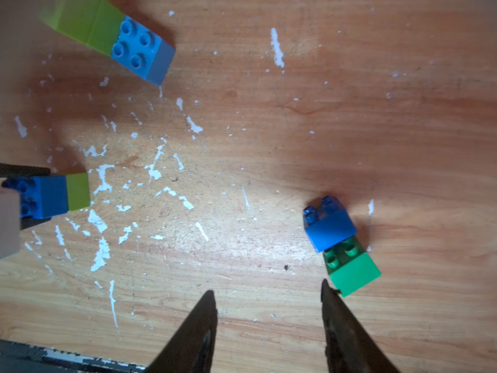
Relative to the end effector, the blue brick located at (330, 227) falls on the right.
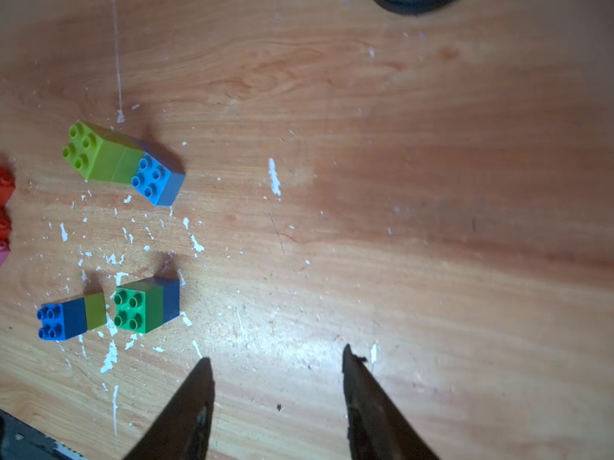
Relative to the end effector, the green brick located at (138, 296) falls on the left.
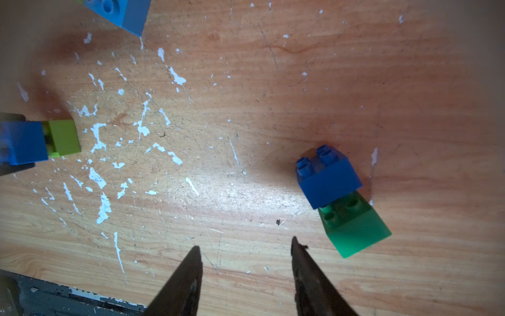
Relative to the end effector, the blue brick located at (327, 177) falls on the right.
